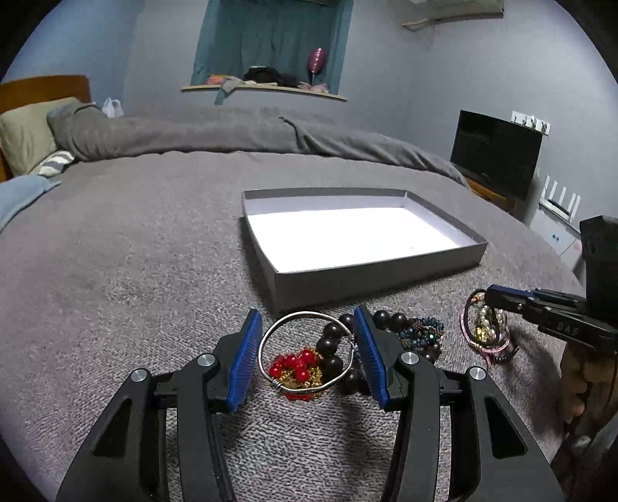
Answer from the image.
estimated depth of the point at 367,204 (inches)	15.1
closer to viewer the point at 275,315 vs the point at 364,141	point at 275,315
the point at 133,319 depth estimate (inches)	5.7
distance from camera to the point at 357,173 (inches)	23.7
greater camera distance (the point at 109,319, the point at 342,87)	point at 342,87
